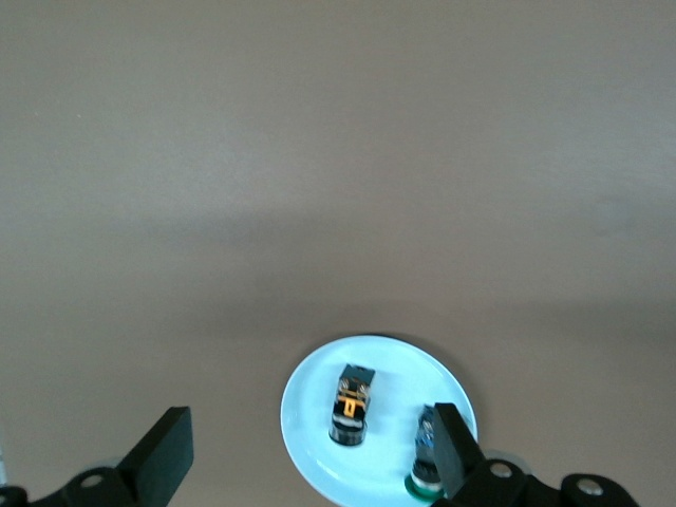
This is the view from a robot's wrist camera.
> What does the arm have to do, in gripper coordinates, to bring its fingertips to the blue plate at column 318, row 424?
1.3cm left, 12.3cm down, 23.1cm forward
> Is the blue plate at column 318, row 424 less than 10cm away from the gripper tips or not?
No
